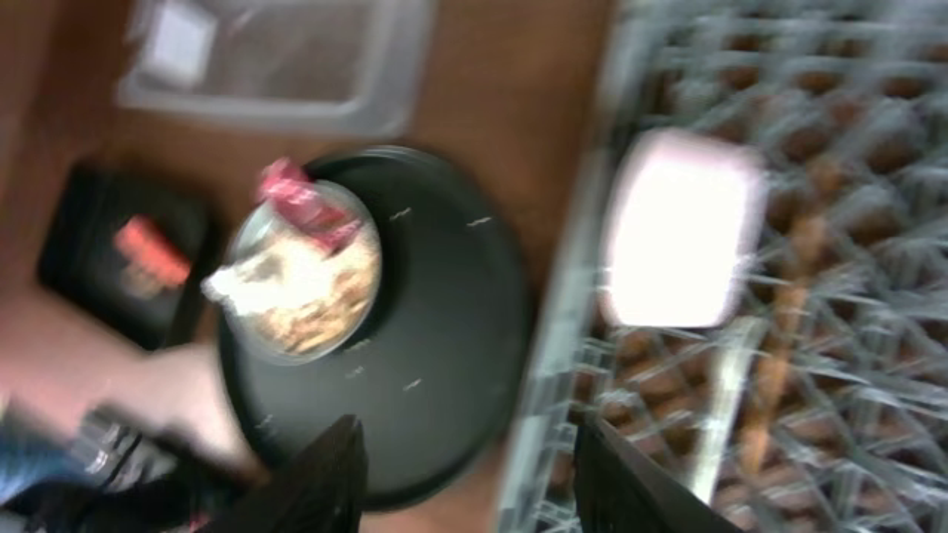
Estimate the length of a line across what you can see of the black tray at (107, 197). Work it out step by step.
Physical size ≈ 19.2 cm
Edges: (106, 323), (155, 185)
Size in the image = √((155 - 106)² + (323 - 185)²) = 146 px
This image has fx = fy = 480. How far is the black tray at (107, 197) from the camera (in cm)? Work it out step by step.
Distance from the camera = focal length × physical size / size in the image = 480 × 19.2 / 146 = 63.1 cm
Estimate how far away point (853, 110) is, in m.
0.356
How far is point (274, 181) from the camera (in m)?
0.503
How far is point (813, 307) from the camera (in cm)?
34.8
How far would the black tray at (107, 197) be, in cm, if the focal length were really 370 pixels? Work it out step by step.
Distance from the camera = focal length × physical size / size in the image = 370 × 19.2 / 146 = 48.7 cm
